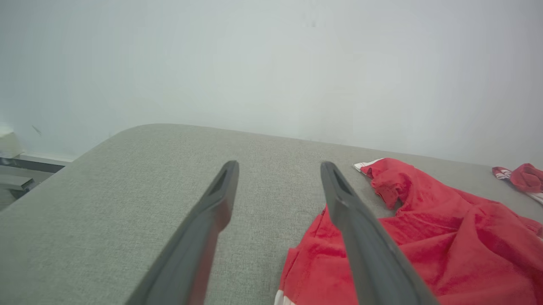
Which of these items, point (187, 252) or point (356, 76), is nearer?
point (187, 252)

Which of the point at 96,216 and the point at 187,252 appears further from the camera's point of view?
the point at 96,216

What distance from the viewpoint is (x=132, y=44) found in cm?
54.0

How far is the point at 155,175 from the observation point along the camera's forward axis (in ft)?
0.97

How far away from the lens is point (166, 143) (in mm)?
383

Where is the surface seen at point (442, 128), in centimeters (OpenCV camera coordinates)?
(54.7, -6.1, 64.4)

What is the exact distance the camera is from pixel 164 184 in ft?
0.92

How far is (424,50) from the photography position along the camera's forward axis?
54.3cm

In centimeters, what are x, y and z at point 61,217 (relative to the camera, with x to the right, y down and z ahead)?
(-23.7, 8.0, 22.2)

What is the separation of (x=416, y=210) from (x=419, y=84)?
48.3 cm

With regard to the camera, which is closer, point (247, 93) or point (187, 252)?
point (187, 252)

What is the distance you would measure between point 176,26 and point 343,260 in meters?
0.62

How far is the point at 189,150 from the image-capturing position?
1.196 ft

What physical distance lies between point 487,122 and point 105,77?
118.4 centimetres

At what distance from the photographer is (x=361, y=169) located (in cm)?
35.1

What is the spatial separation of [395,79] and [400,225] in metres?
0.48

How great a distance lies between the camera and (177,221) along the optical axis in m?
0.23

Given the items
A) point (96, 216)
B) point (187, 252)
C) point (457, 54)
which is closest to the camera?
point (187, 252)

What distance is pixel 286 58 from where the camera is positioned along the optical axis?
55.4 centimetres

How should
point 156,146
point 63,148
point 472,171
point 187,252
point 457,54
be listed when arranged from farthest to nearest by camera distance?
point 63,148 > point 457,54 > point 472,171 > point 156,146 > point 187,252

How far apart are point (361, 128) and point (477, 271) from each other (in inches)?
19.92

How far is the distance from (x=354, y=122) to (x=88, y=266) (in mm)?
649

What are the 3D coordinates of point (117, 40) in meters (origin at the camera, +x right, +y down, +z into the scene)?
(-0.412, -0.288, 0.535)
